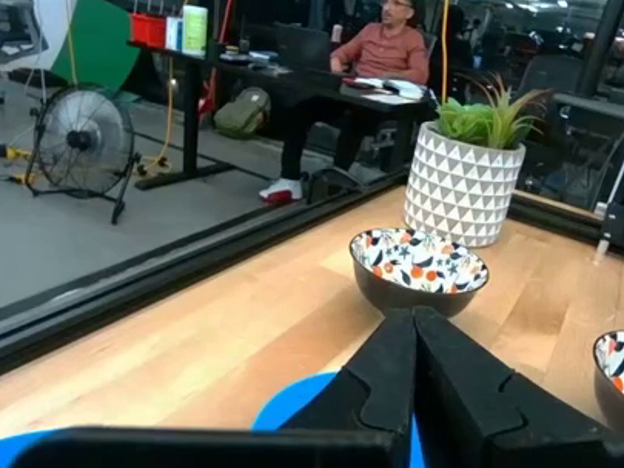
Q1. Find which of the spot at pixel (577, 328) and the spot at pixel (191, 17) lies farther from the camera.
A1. The spot at pixel (191, 17)

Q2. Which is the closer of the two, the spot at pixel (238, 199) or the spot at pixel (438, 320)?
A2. The spot at pixel (438, 320)

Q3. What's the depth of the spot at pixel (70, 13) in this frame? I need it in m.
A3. About 3.66 meters

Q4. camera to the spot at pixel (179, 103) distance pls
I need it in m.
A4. About 3.65 meters

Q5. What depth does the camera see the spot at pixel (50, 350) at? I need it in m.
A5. About 0.36 meters

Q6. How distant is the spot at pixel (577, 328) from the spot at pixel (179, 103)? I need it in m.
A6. About 3.56 meters

